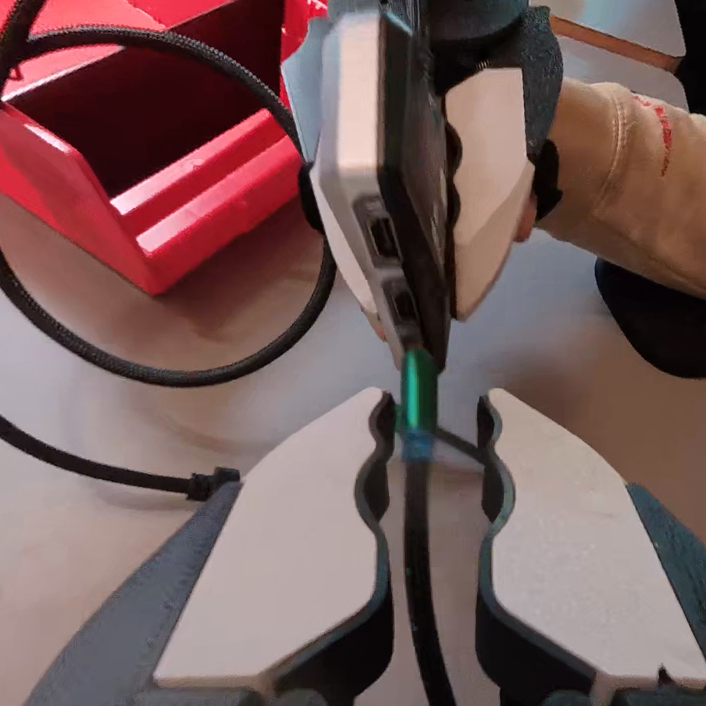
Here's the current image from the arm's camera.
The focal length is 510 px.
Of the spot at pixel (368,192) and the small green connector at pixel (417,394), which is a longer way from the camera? the small green connector at pixel (417,394)
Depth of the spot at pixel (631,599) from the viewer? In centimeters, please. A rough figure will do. about 6 centimeters
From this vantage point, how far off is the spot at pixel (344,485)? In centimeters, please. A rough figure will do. about 9 centimeters
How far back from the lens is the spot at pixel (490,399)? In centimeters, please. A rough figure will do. about 12 centimeters
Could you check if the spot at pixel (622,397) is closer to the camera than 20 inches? yes
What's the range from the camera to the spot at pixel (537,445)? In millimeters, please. about 98 millimeters
